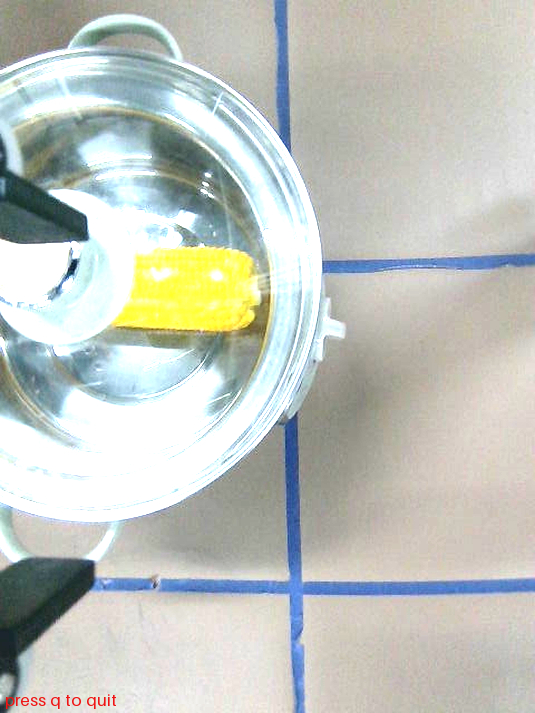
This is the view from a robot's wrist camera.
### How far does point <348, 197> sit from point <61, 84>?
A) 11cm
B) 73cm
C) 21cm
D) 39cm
C) 21cm

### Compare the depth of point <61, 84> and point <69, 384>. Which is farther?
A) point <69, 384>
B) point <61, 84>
A) point <69, 384>

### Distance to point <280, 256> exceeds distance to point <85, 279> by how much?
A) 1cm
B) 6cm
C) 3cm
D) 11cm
B) 6cm

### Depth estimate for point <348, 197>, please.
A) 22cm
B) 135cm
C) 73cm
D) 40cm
D) 40cm

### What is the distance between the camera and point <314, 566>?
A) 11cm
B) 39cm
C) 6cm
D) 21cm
B) 39cm

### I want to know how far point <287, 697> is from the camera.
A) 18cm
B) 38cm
B) 38cm

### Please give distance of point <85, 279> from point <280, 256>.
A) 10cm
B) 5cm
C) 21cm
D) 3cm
A) 10cm

